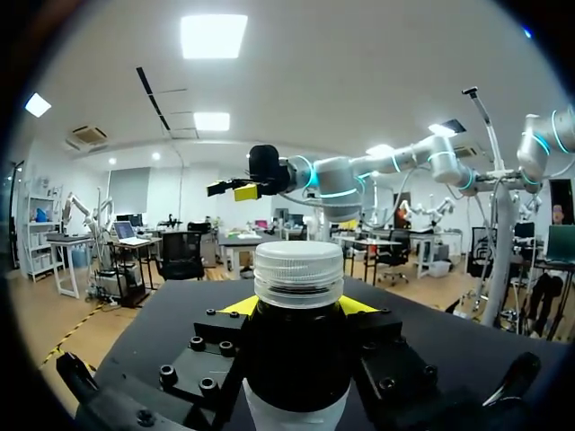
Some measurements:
<question>Depth of the spot at pixel x=243, y=132 from the viewer? A rough figure will do.</question>
<answer>approximately 10 feet</answer>
<question>the depth at the spot at pixel x=235, y=118? A rough figure will do.</question>
<answer>approximately 8 feet</answer>
<question>Range to the spot at pixel x=401, y=277? A rough figure will do.</question>
<answer>approximately 10 feet</answer>
<question>How far does the spot at pixel x=380, y=90 lie from the point of view of this shot? A rough figure will do.</question>
<answer>approximately 6 feet</answer>
<question>From where this photo was taken, how far away is the spot at pixel x=150, y=153? A rough figure will do.</question>
<answer>approximately 10 feet</answer>
<question>For this photo, is the spot at pixel x=359, y=175 or the spot at pixel x=419, y=214 closer to the camera?</question>
<answer>the spot at pixel x=359, y=175</answer>
<question>Say how far the spot at pixel x=243, y=132 is from the spot at pixel x=150, y=153. A rough figure will do.</question>
<answer>approximately 7 feet</answer>
<question>I need the actual distance from the spot at pixel x=419, y=214 to the spot at pixel x=401, y=277, not the on-screen one. A rough figure will do.</question>
<answer>approximately 6 feet</answer>
